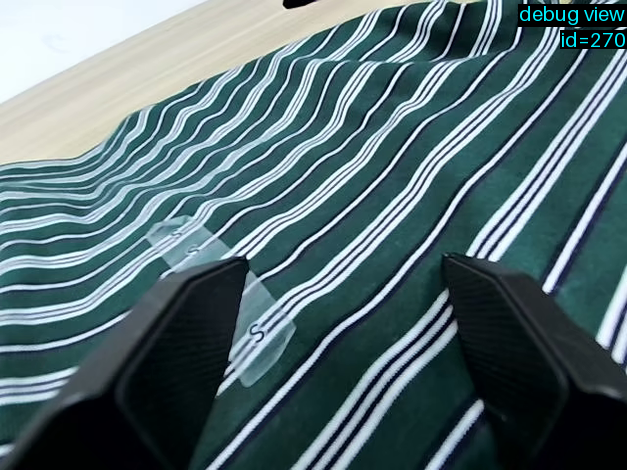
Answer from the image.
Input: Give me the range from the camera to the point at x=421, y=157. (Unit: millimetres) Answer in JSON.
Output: {"result_mm": 134}
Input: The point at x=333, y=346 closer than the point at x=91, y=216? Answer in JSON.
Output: {"result": true}
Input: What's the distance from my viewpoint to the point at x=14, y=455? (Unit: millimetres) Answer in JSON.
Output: {"result_mm": 40}
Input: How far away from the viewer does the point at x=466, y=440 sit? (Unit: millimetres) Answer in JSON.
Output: {"result_mm": 76}
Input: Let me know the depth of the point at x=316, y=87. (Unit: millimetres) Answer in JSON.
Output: {"result_mm": 201}
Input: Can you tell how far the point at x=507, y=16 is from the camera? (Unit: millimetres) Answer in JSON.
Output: {"result_mm": 170}
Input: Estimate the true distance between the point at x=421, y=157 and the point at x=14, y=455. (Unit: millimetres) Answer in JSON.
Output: {"result_mm": 149}
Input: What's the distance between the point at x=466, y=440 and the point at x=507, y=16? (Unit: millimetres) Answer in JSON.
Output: {"result_mm": 220}
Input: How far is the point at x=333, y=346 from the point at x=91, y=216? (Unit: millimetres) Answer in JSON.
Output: {"result_mm": 185}
